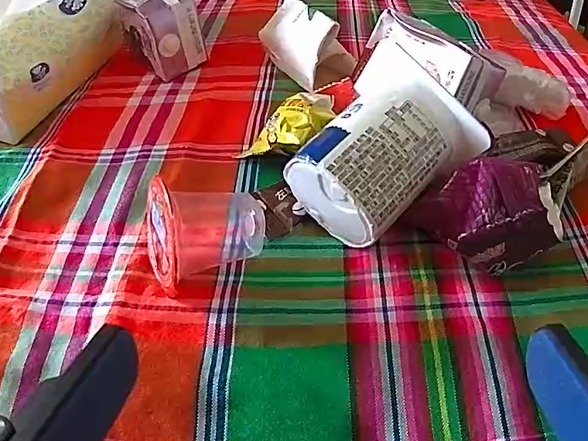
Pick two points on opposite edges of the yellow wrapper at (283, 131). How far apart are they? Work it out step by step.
True size ≈ 4.5 cm
Edge pixels: (258, 154), (325, 94)
Size in the image = √((325 - 258)² + (154 - 94)²) = 90 px
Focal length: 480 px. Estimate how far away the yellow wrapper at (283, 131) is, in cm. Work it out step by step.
Distance = focal length · true size / size in the image = 480 · 4.5 / 90 = 24.0 cm
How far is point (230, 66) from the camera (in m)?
0.321
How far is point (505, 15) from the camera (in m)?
0.408
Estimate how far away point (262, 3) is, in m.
0.414
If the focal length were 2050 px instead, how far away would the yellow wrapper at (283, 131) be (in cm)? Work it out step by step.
Distance = focal length · true size / size in the image = 2050 · 4.5 / 90 = 102.5 cm
